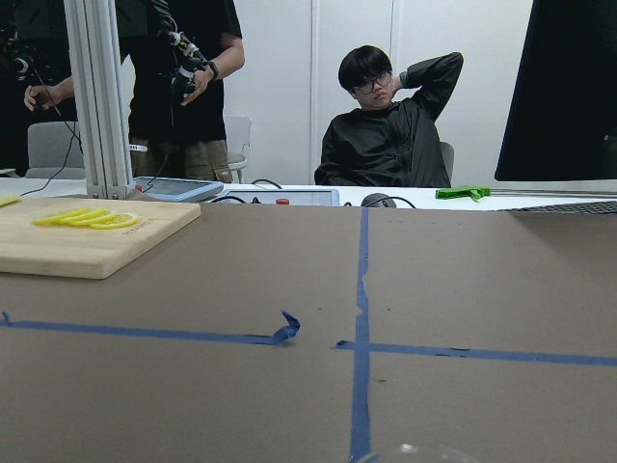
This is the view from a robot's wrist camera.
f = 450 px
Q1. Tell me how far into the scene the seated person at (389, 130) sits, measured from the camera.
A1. About 175.6 cm from the camera.

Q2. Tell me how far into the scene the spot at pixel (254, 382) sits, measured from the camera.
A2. About 26.7 cm from the camera.

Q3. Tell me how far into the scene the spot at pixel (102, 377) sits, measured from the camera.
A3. About 27.0 cm from the camera.

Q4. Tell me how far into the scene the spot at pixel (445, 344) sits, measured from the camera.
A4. About 30.9 cm from the camera.

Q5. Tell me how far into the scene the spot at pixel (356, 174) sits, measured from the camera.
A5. About 174.0 cm from the camera.

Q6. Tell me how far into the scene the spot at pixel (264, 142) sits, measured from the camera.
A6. About 260.6 cm from the camera.

